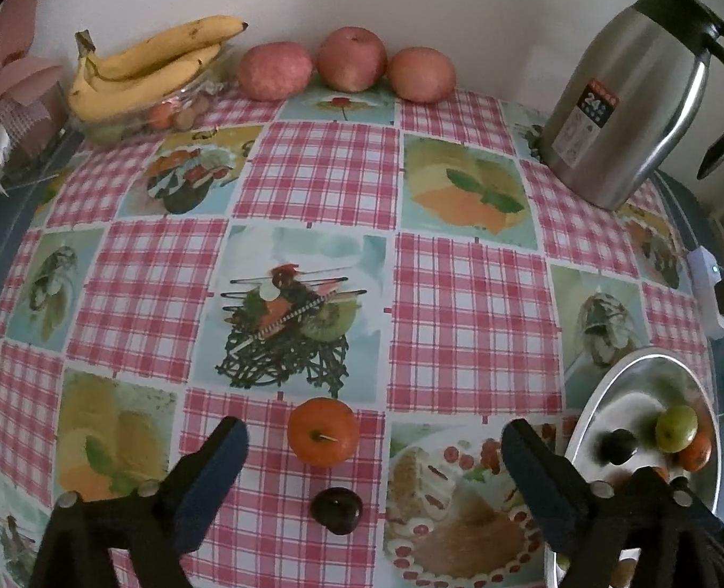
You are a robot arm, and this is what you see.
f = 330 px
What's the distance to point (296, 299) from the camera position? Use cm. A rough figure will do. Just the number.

21

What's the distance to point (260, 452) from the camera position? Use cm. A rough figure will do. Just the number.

17

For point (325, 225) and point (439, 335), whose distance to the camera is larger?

point (325, 225)

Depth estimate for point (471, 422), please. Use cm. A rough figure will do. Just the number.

18

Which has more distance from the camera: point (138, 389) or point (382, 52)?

point (382, 52)

